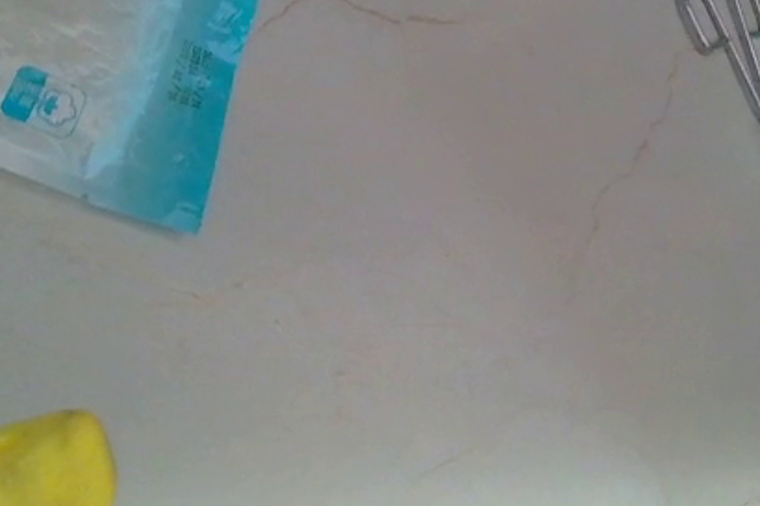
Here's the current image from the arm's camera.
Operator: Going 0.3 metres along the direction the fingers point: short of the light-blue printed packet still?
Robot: No.
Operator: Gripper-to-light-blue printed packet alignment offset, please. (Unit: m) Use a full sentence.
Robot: Aligning the claw with the light-blue printed packet in the gripper's frame takes 0.111 metres to the left and 0.030 metres up.
